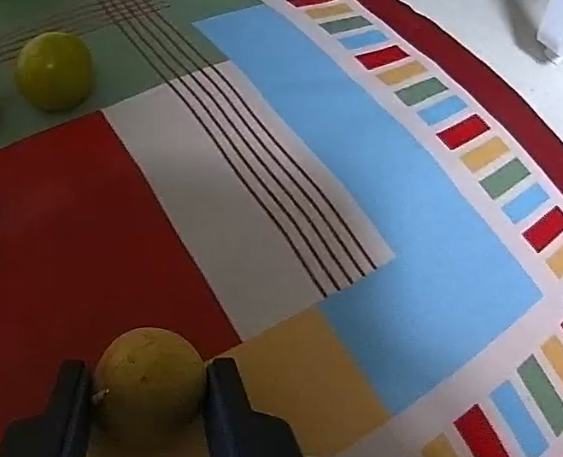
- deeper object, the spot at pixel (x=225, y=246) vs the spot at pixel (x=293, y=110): the spot at pixel (x=293, y=110)
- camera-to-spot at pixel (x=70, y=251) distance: 0.143m
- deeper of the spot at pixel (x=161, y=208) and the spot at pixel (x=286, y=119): the spot at pixel (x=286, y=119)
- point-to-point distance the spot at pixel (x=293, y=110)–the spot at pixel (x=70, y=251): 0.094m
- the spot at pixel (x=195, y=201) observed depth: 0.160m
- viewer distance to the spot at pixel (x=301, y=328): 0.141m
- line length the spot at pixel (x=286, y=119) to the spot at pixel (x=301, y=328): 0.079m
